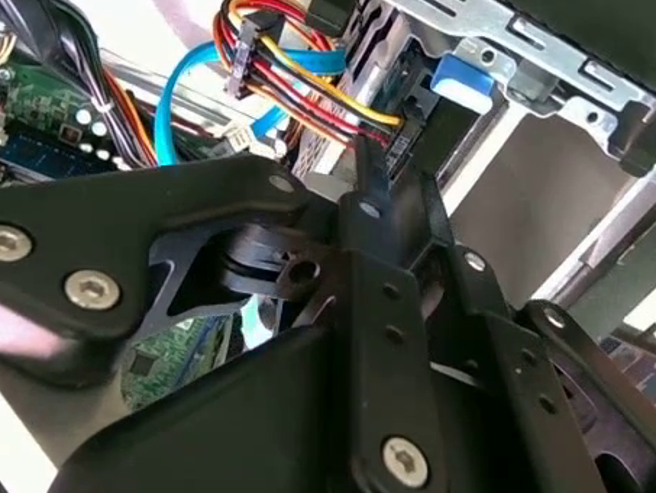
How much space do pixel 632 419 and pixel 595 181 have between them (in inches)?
4.64

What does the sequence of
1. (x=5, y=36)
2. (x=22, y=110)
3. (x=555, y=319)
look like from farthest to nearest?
(x=22, y=110) > (x=5, y=36) > (x=555, y=319)

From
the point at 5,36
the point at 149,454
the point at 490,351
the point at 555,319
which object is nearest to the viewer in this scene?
the point at 149,454

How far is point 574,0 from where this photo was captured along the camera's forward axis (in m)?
0.123

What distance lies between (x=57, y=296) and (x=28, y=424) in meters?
0.014

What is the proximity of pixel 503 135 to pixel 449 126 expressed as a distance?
0.051ft

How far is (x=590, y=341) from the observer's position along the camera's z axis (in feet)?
0.377

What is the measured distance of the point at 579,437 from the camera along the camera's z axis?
81mm

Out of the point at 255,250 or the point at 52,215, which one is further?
the point at 255,250

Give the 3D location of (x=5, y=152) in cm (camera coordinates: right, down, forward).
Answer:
(-16.5, -4.8, 29.4)

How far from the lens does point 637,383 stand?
439 mm

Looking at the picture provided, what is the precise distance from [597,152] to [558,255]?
0.045 m

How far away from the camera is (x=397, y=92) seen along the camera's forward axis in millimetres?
164

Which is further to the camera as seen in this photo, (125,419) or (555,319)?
(555,319)

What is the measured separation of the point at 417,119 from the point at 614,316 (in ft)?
0.292

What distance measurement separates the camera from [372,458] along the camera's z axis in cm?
6.4

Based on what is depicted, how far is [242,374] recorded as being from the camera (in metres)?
0.075

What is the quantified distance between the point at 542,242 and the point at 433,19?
0.378 feet

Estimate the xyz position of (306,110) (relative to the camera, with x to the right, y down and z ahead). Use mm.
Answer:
(-6, -37, 156)

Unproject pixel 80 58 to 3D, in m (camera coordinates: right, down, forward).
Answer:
(-0.100, -0.076, 0.229)

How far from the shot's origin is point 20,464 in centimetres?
6.7

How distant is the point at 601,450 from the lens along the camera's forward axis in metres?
0.099

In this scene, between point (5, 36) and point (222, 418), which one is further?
point (5, 36)
